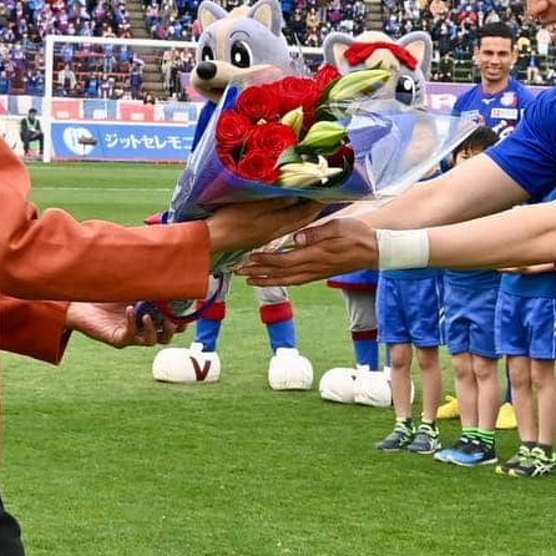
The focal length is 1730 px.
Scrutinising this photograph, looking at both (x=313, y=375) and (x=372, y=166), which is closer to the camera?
(x=372, y=166)

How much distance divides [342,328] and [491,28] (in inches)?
207

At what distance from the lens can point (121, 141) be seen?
39.6m

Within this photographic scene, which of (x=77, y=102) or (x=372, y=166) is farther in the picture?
(x=77, y=102)

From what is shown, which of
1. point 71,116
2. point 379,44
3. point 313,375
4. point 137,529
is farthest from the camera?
point 71,116

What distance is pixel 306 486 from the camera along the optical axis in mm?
8860

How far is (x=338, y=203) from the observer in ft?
10.8

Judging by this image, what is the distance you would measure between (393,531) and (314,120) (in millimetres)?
5070

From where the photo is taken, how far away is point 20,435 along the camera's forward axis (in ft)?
33.1

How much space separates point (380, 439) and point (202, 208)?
7286 millimetres

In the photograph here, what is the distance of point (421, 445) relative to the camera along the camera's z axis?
999 cm

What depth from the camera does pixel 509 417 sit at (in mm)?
11171

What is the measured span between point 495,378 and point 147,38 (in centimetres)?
4113

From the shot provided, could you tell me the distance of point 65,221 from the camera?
2869 mm

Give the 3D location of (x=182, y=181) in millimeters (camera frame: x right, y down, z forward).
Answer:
(-181, -183, 3279)

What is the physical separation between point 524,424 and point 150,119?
3130 cm

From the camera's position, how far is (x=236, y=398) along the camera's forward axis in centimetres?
1177

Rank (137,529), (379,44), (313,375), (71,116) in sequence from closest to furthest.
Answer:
(379,44) < (137,529) < (313,375) < (71,116)

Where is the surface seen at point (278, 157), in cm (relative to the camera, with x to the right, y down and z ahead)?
(0, -21, 297)

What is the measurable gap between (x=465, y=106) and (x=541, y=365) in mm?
2851

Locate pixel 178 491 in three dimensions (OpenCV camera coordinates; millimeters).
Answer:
(-495, 1067, 8645)

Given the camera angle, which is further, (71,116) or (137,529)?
(71,116)

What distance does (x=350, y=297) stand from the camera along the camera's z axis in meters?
11.8
